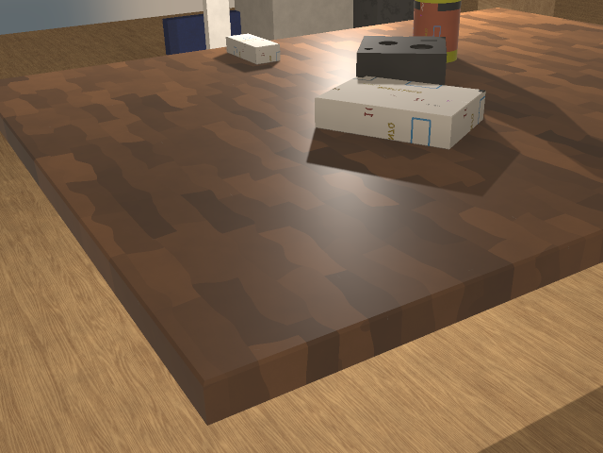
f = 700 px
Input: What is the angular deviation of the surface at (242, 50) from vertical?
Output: 0 degrees.
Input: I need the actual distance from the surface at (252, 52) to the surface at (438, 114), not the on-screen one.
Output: 41.7 cm.
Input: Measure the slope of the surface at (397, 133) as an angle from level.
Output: 90 degrees.
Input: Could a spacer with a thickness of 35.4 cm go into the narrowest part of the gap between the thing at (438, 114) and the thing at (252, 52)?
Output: No.
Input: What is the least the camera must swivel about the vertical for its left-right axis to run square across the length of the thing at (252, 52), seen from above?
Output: 30 degrees.
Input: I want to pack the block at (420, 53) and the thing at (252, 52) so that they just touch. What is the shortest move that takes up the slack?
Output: 15.3 cm.
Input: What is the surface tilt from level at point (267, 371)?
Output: 90 degrees.
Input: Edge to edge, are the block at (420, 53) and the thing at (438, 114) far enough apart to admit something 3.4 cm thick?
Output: No.
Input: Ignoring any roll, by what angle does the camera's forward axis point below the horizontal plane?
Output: 26 degrees.
